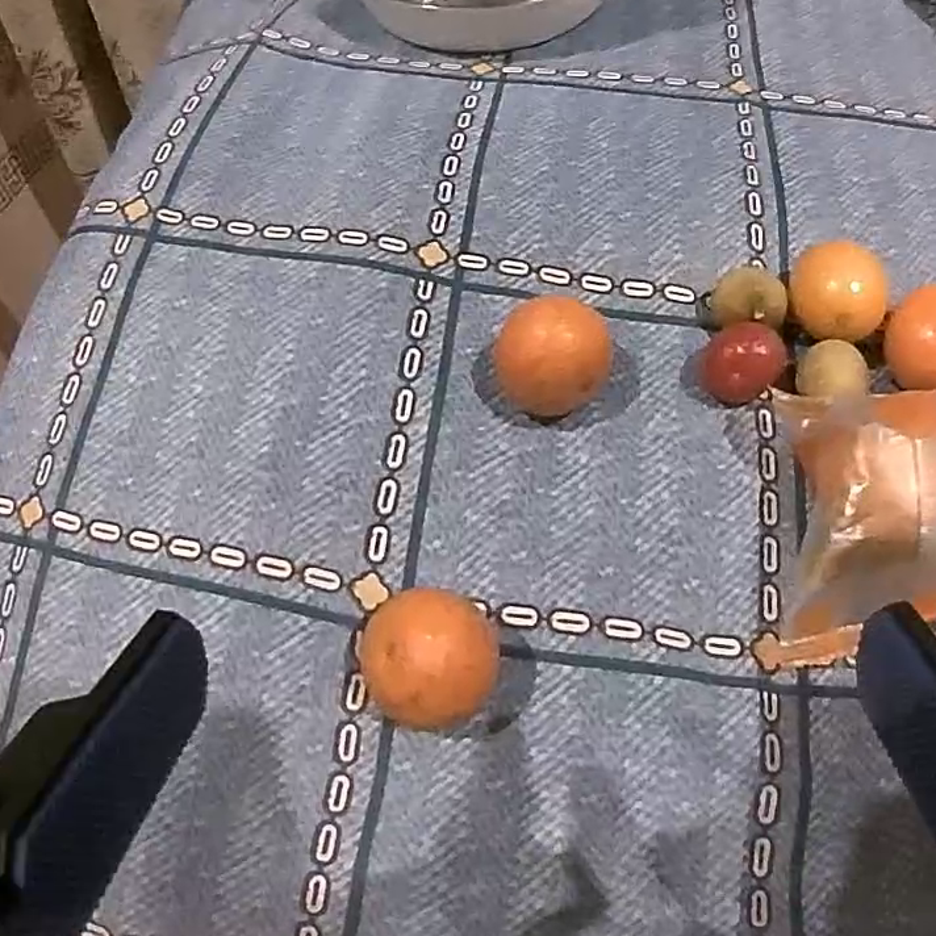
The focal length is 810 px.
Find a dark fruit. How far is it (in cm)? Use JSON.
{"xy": [744, 355], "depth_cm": 26.6}
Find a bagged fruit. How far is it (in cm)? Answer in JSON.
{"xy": [898, 527], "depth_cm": 21.4}
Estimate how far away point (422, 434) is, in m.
0.271
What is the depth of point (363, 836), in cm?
20.3
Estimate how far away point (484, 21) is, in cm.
36.5
